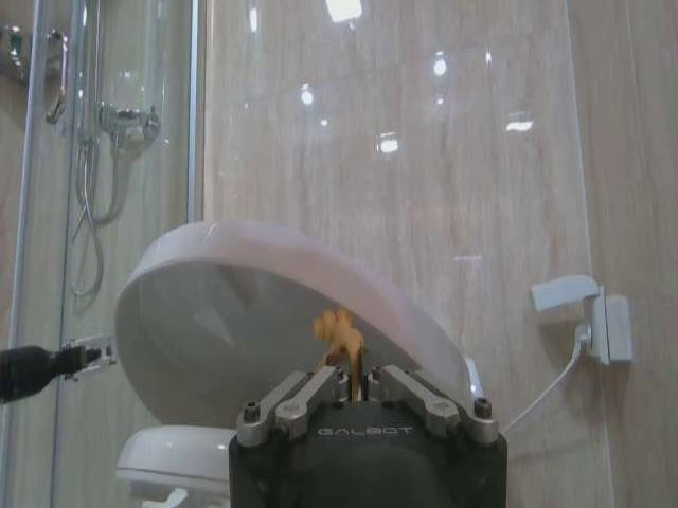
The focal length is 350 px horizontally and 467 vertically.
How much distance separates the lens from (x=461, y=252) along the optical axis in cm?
85.7

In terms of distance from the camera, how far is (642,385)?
0.557 metres

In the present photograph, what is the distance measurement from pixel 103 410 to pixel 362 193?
745mm

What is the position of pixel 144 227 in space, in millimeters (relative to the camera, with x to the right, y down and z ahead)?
(-528, -62, 912)

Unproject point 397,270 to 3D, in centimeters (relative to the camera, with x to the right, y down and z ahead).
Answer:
(14.3, 2.3, 89.7)

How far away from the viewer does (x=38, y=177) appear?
26.52 inches

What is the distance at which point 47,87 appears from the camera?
0.731 meters

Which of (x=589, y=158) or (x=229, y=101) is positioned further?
(x=229, y=101)

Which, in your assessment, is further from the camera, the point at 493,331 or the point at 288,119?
the point at 288,119

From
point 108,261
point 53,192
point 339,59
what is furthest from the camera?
point 339,59

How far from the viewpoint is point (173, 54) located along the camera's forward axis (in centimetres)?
108.2

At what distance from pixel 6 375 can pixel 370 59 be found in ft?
2.979

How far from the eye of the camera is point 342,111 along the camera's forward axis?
3.231 ft

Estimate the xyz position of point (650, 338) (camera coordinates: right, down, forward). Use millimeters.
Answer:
(477, 93, 528)

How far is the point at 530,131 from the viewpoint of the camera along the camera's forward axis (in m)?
0.829

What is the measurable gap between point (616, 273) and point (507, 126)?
1.156 ft

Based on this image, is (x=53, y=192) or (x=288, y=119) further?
(x=288, y=119)

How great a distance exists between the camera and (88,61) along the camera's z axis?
818mm

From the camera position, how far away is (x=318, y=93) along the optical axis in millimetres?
1011

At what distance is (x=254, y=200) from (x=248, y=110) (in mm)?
221

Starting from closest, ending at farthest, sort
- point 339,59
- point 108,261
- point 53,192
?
point 53,192 → point 108,261 → point 339,59

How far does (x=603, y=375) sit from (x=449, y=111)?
0.570 m

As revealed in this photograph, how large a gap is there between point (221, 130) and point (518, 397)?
101.6 cm
